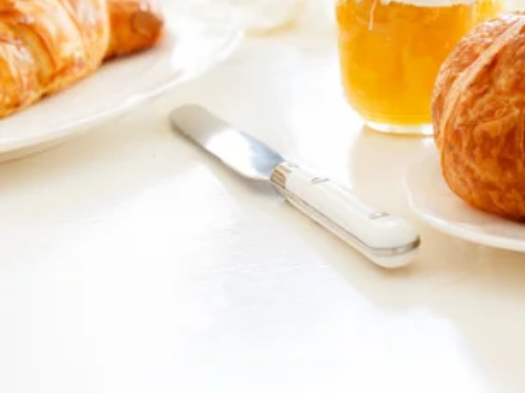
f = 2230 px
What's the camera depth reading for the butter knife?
79.1 cm
